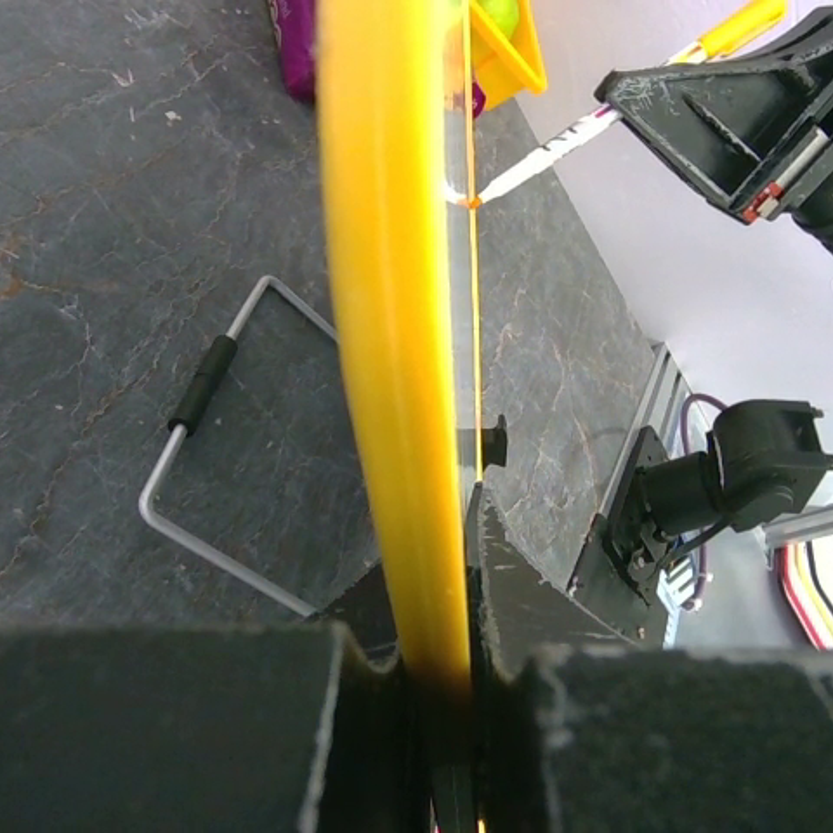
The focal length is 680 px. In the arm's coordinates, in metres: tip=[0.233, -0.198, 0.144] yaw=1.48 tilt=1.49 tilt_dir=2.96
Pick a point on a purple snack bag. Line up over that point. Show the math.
Purple snack bag: pixel (295, 52)
Spot straight below the gripper: (148, 632)
Error right in the picture: about -0.008 m (measured parallel to the ground, though from here the point appears right of the landing spot)
Error up in the picture: about 0.327 m
Picture right, in the arm's axes = (cos(yaw), sin(yaw)) = (cos(1.48), sin(1.48)) = (0.091, 0.996)
Picture up, in the arm's axes = (-sin(yaw), cos(yaw)) = (-0.996, 0.091)
Move = error right * picture right + error up * picture up = -0.008 * (0.091, 0.996) + 0.327 * (-0.996, 0.091) = (-0.326, 0.022) m
New position = tip + move = (0.233, -0.198) + (-0.326, 0.022) = (-0.093, -0.176) m
Length of the move = sqrt((-0.326)^2 + 0.022^2) = 0.327 m
Lined up before the move (within 0.02 m)? 0.327 >= 0.02, so no
